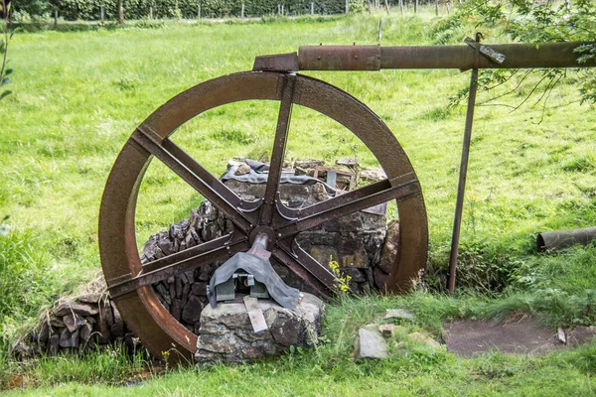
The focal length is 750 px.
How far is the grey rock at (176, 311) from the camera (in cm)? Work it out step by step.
Edges: (179, 300), (178, 320)
True size ~ 20.4 cm
Size in the image = sqrt((179 - 178)**2 + (320 - 300)**2) = 20 px
Distance = focal length * true size / size in the image = 750 * 20.4 / 20 = 765.0 cm
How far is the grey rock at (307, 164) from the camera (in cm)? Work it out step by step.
Edges: (294, 164), (325, 162)
True size ~ 37.0 cm
Size in the image = sqrt((325 - 294)**2 + (164 - 162)**2) = 31 px
Distance = focal length * true size / size in the image = 750 * 37.0 / 31 = 895.2 cm
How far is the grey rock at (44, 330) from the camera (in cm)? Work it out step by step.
Edges: (46, 321), (42, 343)
True size ~ 20.3 cm
Size in the image = sqrt((46 - 42)**2 + (343 - 321)**2) = 22 px
Distance = focal length * true size / size in the image = 750 * 20.3 / 22 = 692.0 cm
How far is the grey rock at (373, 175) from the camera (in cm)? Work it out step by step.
Edges: (360, 177), (384, 172)
True size ~ 30.2 cm
Size in the image = sqrt((384 - 360)**2 + (177 - 172)**2) = 25 px
Distance = focal length * true size / size in the image = 750 * 30.2 / 25 = 906.0 cm
